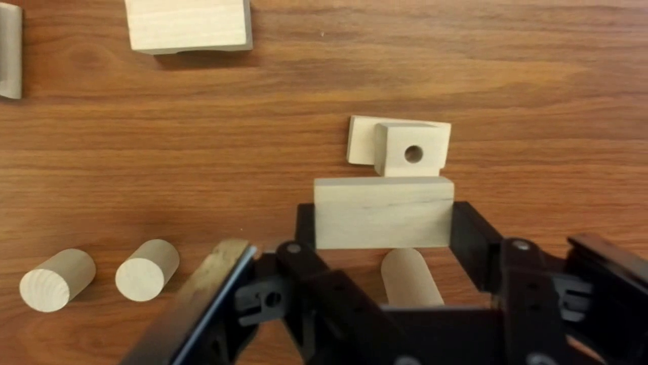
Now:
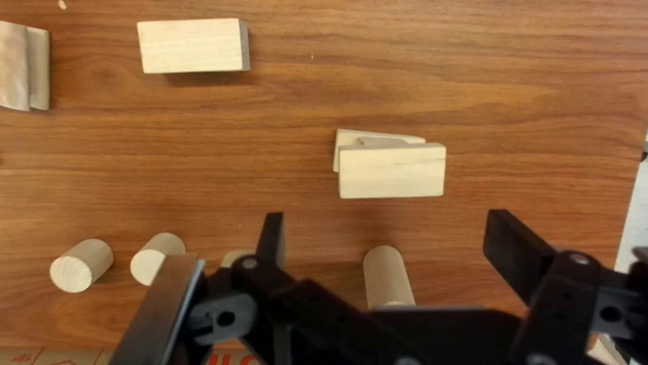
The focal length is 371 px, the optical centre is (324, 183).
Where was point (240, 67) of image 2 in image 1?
[243, 41]
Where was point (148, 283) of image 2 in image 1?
[139, 296]
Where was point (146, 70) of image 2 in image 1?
[134, 46]
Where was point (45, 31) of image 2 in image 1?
[17, 7]
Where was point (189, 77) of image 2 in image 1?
[183, 59]
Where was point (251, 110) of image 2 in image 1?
[254, 96]
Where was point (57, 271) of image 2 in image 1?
[28, 288]
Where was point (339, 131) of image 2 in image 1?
[353, 117]
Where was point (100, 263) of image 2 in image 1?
[80, 277]
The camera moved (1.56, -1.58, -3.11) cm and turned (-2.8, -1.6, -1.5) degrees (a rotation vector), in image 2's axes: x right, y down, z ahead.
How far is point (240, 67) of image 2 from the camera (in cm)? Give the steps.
In image 1: (243, 41)
Lens distortion: small
With the camera's turn undone = (243, 41) rotated by (2.8, 1.6, 1.5) degrees = (256, 19)
Shift in y = 19 − 67 = -48 px
Pixels from centre = 19 − 183 = -164 px
Depth = (focal length × move down − pixels from centre × move ahead) / shift = (371 × (-1.58) − (-164) × (-3.11)) / (-48) = (-586.18 − 510.04) / (-48) = -1096.22 / (-48) = 22.8 cm
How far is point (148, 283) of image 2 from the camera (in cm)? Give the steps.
In image 1: (139, 296)
Lens distortion: small
With the camera's turn undone = (139, 296) rotated by (2.8, 1.6, 1.5) degrees = (152, 271)
Shift in y = 271 − 283 = -12 px
Pixels from centre = 271 − 183 = 88 px
Depth = (focal length × move down − pixels from centre × move ahead) / shift = (371 × (-1.58) − 88 × (-3.11)) / (-12) = (-586.18 − (-273.68)) / (-12) = -312.5 / (-12) = 26.0 cm
